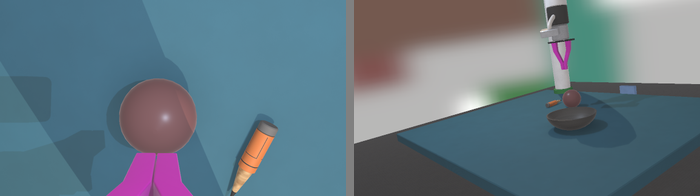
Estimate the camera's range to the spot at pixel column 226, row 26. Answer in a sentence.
The estimated depth of the spot at pixel column 226, row 26 from the camera is 26 cm.
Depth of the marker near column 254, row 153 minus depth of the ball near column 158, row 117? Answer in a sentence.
The camera's distance to the marker near column 254, row 153 is greater than its distance to the ball near column 158, row 117 by 6 cm.
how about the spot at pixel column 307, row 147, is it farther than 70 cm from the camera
nope
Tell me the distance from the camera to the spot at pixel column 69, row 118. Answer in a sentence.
The estimated depth of the spot at pixel column 69, row 118 from the camera is 28 cm.
